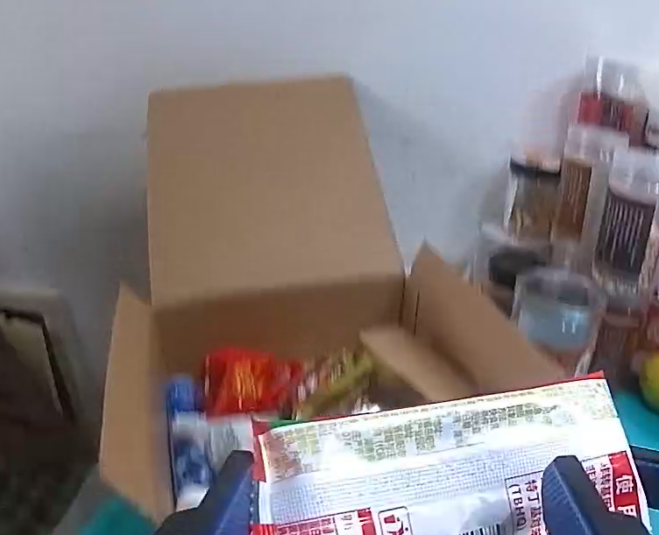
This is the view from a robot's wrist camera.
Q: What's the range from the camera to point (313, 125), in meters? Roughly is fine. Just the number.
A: 0.55
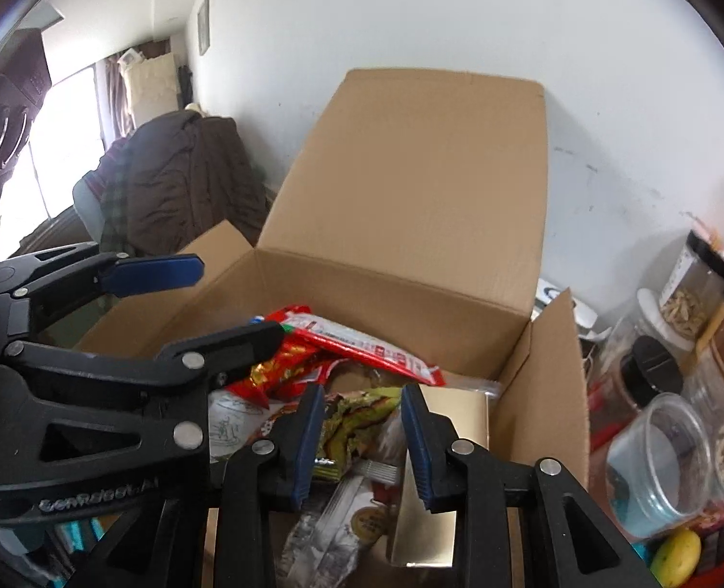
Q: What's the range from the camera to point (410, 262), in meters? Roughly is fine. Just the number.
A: 0.21
